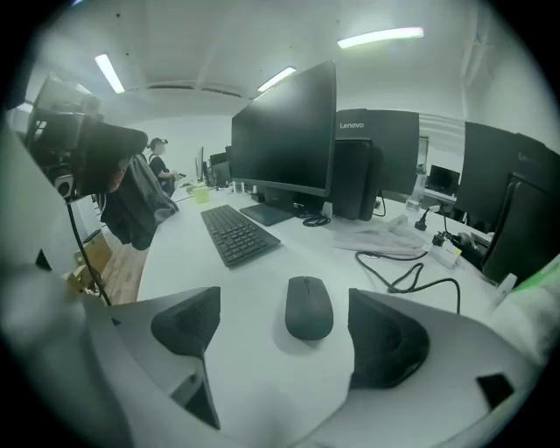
Operator: What is the depth value of point (x=187, y=154)?
Robot: 272.2 cm.
Operator: What is the depth value of the dark grey computer mouse seen at (x=309, y=307)?
Robot: 14.9 cm.
Operator: What is the depth value of point (x=293, y=143)?
Robot: 30.6 cm.
Operator: What is the depth value of point (x=192, y=120)?
Robot: 250.9 cm.
Operator: What is the depth value of point (x=380, y=135)?
Robot: 37.5 cm.
Operator: What is the depth value of point (x=269, y=311)?
Robot: 17.3 cm.
